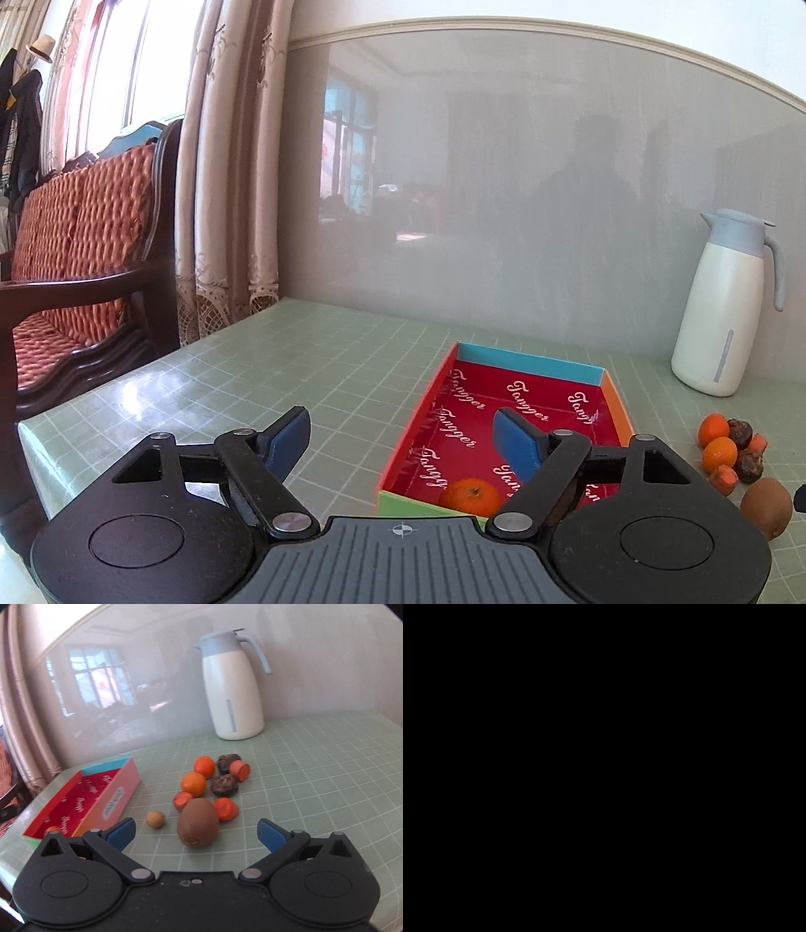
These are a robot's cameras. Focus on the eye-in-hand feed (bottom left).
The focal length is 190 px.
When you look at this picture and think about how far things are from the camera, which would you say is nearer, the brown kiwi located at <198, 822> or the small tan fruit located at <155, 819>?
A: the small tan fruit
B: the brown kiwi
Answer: B
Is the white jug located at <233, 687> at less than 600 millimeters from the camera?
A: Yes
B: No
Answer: A
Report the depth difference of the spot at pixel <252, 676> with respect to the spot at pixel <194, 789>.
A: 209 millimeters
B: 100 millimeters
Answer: B
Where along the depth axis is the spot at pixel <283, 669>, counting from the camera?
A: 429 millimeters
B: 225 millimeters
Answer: A
